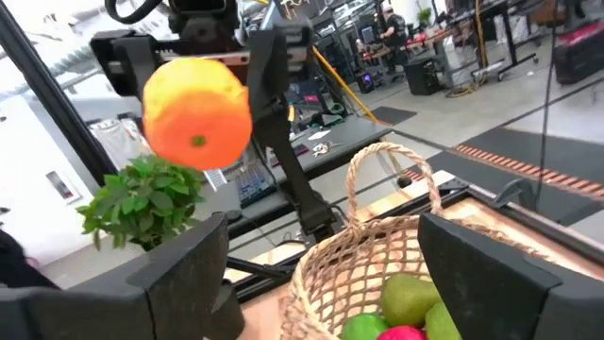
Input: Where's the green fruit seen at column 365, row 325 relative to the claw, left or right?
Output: Right.
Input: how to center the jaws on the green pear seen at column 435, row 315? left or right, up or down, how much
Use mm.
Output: 148 millimetres to the right; 226 millimetres down.
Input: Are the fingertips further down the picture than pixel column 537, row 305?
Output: No.
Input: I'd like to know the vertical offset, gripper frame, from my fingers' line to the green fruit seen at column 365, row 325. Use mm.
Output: 297 millimetres down.
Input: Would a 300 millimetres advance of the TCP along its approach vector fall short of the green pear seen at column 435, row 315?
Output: No.
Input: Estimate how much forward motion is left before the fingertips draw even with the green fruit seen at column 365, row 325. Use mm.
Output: Around 229 millimetres.
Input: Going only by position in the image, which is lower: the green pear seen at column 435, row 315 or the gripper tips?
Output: The green pear seen at column 435, row 315.
